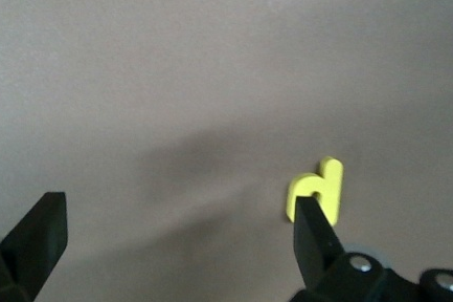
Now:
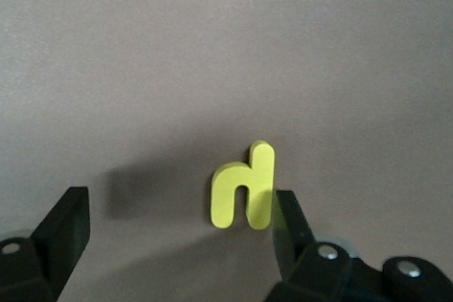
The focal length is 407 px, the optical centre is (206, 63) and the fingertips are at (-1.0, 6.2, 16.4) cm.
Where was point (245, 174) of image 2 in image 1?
[318, 183]
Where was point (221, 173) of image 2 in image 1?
[300, 181]
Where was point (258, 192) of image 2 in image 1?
[329, 197]
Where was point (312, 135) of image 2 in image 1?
[370, 153]
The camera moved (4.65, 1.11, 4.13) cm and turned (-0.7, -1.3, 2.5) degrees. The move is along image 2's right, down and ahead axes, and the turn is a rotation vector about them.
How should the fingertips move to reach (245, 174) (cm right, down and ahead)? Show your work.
Match in image 1: (318, 183)
Lens distortion: small
Without the rotation = (318, 183) rotated by (0.7, 1.3, -2.5) degrees = (333, 173)
Parallax in x = 333 - 245 = 88 px
Pixels from centre = 333 - 206 = 127 px
Depth = (focal length × move right - pixels from centre × move ahead) / parallax = (407 × 4.65 - 127 × 4.13) / 88 = (1892.55 - 524.51) / 88 = 1368.04 / 88 = 15.5 cm
Right of the camera = (x - centre x) × depth / focal length = (245 - 206) × 15.5 / 407 = 1.5 cm
Down from the camera = (y - centre y) × depth / focal length = (174 - 63) × 15.5 / 407 = 4.2 cm
From the fingertips = (right, down, depth) - fingertips = (1.5, 4.2, 15.5) - (-1.0, 6.2, 16.4) = (2.5, -2.0, -0.9) cm
Between the fingers? no
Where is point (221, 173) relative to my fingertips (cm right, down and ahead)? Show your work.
Match in image 1: (300, 181)
Lens distortion: small
Without the rotation = (300, 181) rotated by (0.7, 1.3, -2.5) degrees = (314, 172)
Parallax in x = 314 - 221 = 93 px
Pixels from centre = 314 - 206 = 108 px
Depth = (focal length × move right - pixels from centre × move ahead) / parallax = (407 × 4.65 - 108 × 4.13) / 93 = (1892.55 - 446.04) / 93 = 1446.51 / 93 = 15.6 cm
Right of the camera = (x - centre x) × depth / focal length = (221 - 206) × 15.6 / 407 = 0.6 cm
Down from the camera = (y - centre y) × depth / focal length = (173 - 63) × 15.6 / 407 = 4.2 cm
From the fingertips = (right, down, depth) - fingertips = (0.6, 4.2, 15.6) - (-1.0, 6.2, 16.4) = (1.6, -2.0, -0.8) cm
Between the fingers? no
